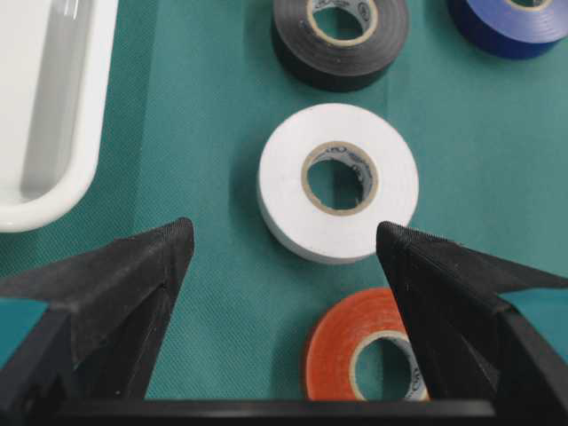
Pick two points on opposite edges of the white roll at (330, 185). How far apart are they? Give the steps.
Physical size: about 7.8 cm
Edges: (273, 235), (395, 129)
Size in pixels = sqrt((395 - 273)^2 + (235 - 129)^2) = 162 px
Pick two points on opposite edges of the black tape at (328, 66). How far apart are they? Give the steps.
Physical size: about 6.6 cm
Edges: (274, 45), (403, 45)
Size in pixels = 403 - 274 = 129 px
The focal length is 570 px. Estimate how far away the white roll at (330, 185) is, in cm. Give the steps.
Distance from the camera = focal length * physical size / size in pixels = 570 * 7.8 / 162 = 27.4 cm
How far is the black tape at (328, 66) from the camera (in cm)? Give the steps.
Distance from the camera = focal length * physical size / size in pixels = 570 * 6.6 / 129 = 29.2 cm
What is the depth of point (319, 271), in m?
0.270
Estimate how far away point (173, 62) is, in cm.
28.8
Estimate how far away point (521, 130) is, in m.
0.305
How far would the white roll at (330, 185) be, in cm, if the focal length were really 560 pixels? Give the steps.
Distance from the camera = focal length * physical size / size in pixels = 560 * 7.8 / 162 = 27.0 cm
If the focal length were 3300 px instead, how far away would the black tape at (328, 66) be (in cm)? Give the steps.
Distance from the camera = focal length * physical size / size in pixels = 3300 * 6.6 / 129 = 168.8 cm
